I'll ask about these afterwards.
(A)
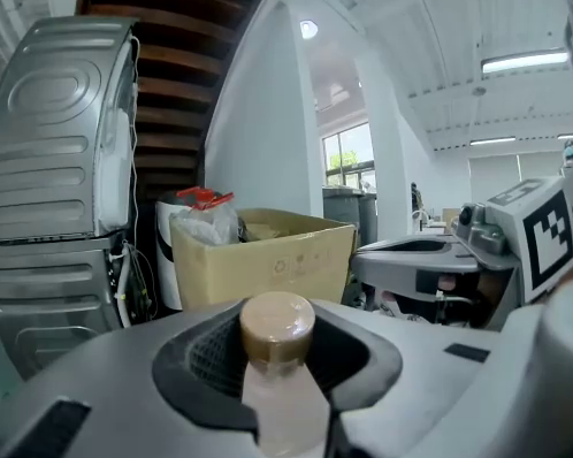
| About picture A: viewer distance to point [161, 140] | 1.35 m |
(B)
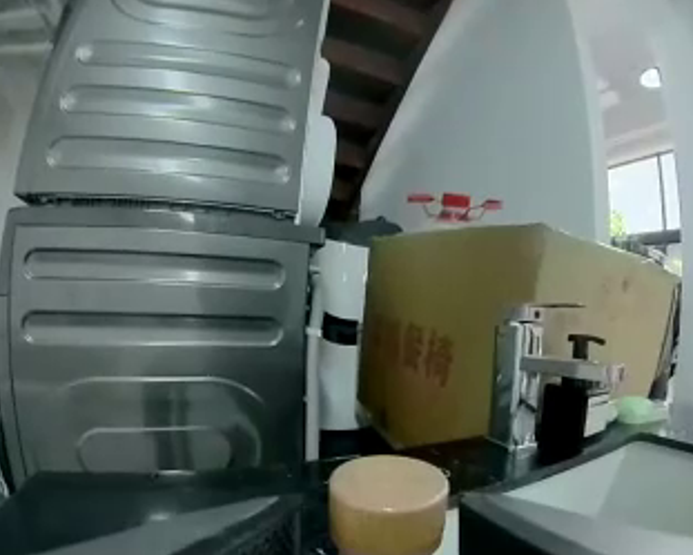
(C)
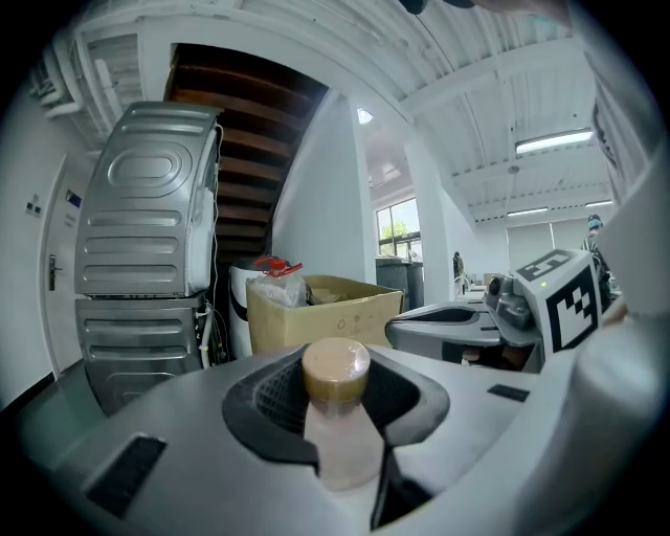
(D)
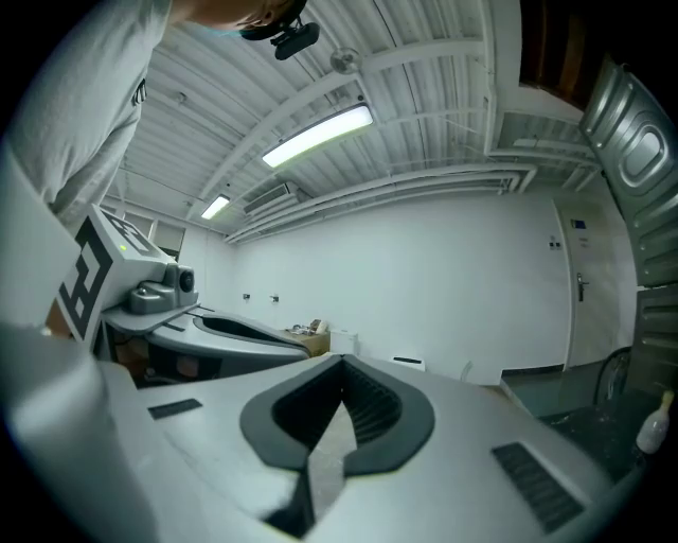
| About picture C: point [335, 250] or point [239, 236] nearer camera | point [335, 250] |
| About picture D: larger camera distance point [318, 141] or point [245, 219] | point [245, 219] |
